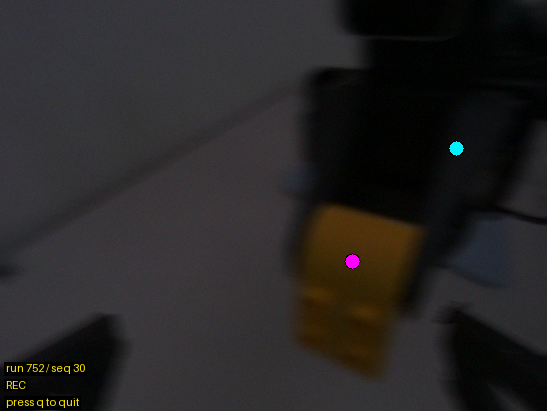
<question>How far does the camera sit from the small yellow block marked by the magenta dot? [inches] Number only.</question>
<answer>3.8</answer>
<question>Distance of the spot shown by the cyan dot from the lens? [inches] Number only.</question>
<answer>4.2</answer>
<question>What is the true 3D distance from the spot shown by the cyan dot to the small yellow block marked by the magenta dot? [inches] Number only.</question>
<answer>2.0</answer>
